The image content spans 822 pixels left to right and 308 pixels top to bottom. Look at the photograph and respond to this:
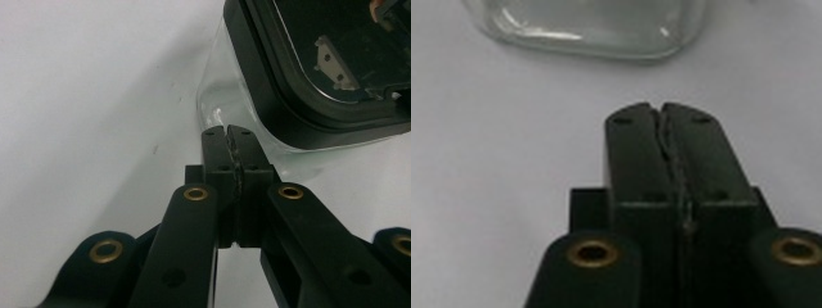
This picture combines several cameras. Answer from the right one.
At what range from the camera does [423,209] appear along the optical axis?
0.171 metres

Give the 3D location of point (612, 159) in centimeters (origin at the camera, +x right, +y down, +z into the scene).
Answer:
(-0.1, 0.1, 9.0)

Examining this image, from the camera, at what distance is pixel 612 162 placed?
89 mm

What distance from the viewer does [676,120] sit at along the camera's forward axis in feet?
0.342

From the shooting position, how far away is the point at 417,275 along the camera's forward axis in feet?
0.545

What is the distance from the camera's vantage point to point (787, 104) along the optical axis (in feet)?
0.580

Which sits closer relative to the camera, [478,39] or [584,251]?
[584,251]

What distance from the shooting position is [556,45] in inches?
7.16

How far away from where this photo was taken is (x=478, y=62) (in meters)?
0.184

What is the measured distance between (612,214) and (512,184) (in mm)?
97

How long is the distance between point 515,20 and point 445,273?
0.074 metres

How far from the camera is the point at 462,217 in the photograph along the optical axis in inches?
6.70

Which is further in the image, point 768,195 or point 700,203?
point 768,195

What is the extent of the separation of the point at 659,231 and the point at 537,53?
0.382 ft

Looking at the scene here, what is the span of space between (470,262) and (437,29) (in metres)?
0.074

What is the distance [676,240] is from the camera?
8.0cm

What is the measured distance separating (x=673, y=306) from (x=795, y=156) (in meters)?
0.103

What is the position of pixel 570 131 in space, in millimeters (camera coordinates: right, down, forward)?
(-13, -7, 176)

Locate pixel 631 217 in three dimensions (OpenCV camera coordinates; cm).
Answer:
(0.2, 0.8, 7.9)

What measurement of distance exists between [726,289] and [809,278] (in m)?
0.014
